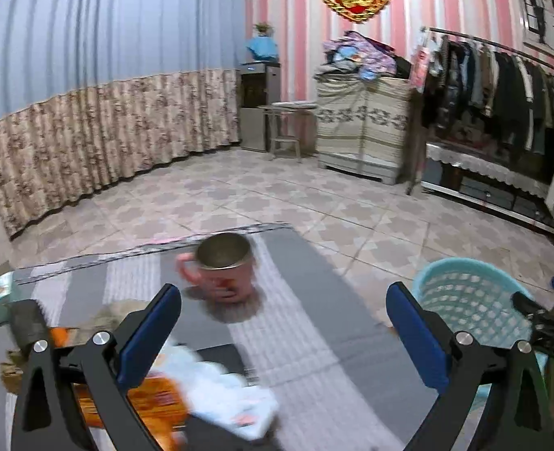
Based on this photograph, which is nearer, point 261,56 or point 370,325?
point 370,325

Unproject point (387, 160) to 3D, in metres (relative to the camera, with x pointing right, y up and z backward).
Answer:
(0.871, 0.509, -1.799)

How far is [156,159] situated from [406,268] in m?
2.356

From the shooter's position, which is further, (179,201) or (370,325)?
(179,201)

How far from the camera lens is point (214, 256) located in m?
0.310

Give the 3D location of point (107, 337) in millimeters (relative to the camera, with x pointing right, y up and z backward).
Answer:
(-55, -37, -62)

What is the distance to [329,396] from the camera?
0.197m

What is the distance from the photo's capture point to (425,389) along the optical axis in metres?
0.184

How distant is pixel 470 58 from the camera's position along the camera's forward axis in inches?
40.82

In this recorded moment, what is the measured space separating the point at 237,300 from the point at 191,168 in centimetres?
222.6

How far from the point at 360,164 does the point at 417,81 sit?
32.91 inches

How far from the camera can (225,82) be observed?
248.5cm

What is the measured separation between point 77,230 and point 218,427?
70.44 inches

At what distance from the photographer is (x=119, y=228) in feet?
4.454

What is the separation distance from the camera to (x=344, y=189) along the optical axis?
181.5 cm

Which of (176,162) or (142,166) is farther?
(176,162)

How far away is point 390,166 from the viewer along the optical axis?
1811 mm

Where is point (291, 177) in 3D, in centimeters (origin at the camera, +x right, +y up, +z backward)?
(11.9, 39.4, -203.3)

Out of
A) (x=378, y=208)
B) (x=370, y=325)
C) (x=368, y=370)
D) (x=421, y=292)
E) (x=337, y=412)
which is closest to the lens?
(x=337, y=412)

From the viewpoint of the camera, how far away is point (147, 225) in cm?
140.0

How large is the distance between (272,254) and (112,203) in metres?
1.829

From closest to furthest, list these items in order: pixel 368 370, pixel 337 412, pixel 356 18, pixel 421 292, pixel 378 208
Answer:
pixel 337 412 → pixel 368 370 → pixel 421 292 → pixel 378 208 → pixel 356 18

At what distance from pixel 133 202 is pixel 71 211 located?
63.5 cm
